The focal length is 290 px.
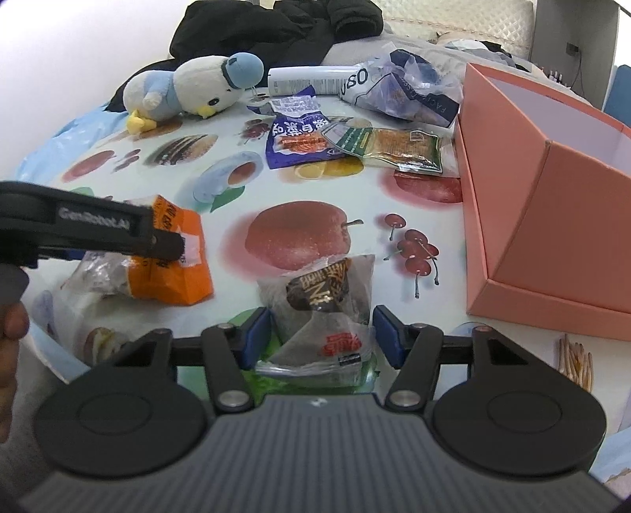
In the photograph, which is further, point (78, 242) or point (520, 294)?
point (520, 294)

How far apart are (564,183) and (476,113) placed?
17.8 centimetres

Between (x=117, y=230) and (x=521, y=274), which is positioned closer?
(x=117, y=230)

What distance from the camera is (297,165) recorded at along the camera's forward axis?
31.1cm

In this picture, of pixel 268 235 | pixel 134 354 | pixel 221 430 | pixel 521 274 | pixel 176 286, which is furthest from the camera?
pixel 268 235

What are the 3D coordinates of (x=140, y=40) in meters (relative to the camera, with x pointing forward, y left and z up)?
(1.113, 1.015, 1.160)

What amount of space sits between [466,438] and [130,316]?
7.87 inches

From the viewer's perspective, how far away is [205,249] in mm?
214

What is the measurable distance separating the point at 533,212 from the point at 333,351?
111 mm

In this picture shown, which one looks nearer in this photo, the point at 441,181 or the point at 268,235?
the point at 268,235

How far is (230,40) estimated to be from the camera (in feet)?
1.767

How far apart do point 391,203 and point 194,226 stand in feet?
0.554

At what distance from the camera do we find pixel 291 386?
0.115m

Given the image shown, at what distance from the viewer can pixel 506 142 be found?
142mm

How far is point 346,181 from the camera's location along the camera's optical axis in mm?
285

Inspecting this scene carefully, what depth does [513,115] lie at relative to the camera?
0.429ft

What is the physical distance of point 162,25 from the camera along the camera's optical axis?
48.12 inches

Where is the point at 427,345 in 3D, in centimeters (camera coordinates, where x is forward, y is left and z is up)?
(8.0, -3.2, -3.0)

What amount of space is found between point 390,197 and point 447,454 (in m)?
0.243

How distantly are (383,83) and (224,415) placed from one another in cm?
43.1

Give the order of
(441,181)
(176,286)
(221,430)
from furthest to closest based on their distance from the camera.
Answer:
(441,181) > (176,286) > (221,430)

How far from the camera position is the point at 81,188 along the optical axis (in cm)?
29.7

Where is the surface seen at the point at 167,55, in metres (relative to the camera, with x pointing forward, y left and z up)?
(1.386, 0.971, 1.209)
